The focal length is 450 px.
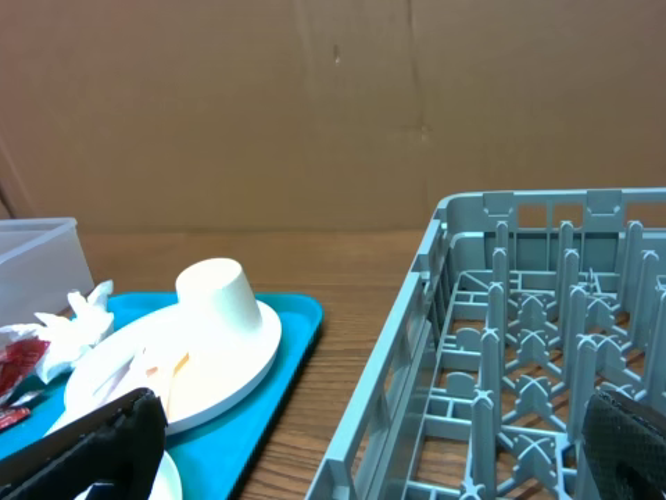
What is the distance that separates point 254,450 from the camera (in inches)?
12.46

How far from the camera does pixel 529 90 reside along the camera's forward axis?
51.1 cm

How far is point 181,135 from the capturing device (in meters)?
0.706

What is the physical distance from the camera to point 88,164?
79.8 centimetres

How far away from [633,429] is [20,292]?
23.96 inches

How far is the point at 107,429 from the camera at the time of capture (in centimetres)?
8.0

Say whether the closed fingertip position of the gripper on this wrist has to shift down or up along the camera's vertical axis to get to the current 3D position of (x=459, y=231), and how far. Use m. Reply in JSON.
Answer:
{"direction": "up", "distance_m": 0.054}

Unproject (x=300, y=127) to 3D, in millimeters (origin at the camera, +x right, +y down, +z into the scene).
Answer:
(-44, -171, 632)

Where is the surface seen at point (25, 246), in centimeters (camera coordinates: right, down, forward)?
(-34.3, -0.4, 53.5)

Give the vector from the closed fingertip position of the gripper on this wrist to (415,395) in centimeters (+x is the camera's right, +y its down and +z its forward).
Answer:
(4.5, 5.9, 19.2)

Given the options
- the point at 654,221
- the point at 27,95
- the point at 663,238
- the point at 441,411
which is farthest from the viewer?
the point at 27,95

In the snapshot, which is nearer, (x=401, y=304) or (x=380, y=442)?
(x=380, y=442)

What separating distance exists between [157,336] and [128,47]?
1.470 feet

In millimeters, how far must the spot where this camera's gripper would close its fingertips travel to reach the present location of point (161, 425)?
45

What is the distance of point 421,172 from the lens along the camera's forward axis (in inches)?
23.69

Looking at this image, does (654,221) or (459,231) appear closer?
(459,231)

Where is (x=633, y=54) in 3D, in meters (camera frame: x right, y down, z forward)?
(0.327, -0.213, 0.458)

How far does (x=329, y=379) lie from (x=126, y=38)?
1.888 ft

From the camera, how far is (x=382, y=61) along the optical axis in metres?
0.555

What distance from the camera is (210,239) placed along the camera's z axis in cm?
74.4

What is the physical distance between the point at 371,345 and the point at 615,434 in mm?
340

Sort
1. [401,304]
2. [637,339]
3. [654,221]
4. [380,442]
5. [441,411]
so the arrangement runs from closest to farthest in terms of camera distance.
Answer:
[380,442] < [401,304] < [441,411] < [637,339] < [654,221]

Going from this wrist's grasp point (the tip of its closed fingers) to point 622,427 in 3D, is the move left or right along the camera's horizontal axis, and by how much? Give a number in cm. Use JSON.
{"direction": "right", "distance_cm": 4.4}

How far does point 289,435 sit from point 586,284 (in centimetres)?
30.3

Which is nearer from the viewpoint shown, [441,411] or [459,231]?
[441,411]

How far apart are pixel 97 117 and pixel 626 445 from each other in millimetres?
830

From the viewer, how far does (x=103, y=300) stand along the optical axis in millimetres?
493
